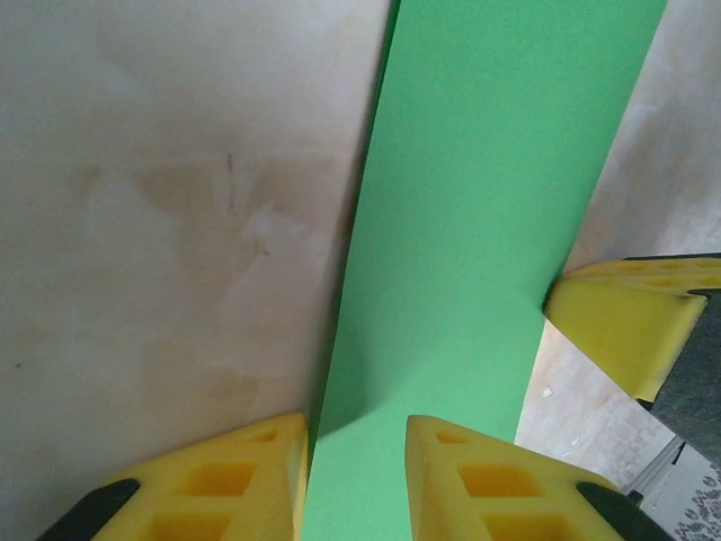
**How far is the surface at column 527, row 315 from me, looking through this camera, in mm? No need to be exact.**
about 142 mm

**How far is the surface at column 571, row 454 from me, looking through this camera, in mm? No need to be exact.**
about 245 mm

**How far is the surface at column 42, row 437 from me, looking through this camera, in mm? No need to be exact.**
about 60 mm

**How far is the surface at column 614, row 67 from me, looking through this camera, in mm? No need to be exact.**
about 122 mm

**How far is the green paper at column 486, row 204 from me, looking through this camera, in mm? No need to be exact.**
about 106 mm

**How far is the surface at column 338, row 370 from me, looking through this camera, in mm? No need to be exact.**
about 94 mm

